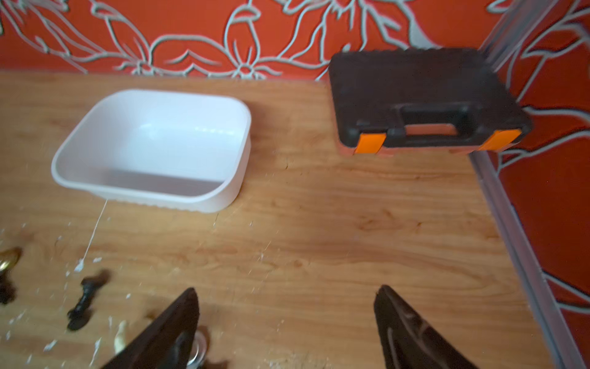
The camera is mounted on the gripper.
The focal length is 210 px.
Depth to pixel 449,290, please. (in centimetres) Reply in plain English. The image puts pixel 449,290 at a depth of 24.3 centimeters.
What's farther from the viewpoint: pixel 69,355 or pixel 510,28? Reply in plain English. Comparing pixel 69,355 with pixel 510,28, the object at greater depth is pixel 510,28.
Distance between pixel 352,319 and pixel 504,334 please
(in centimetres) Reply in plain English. Measured point to point, pixel 352,319 and pixel 504,334 are 16.0 centimeters apart.
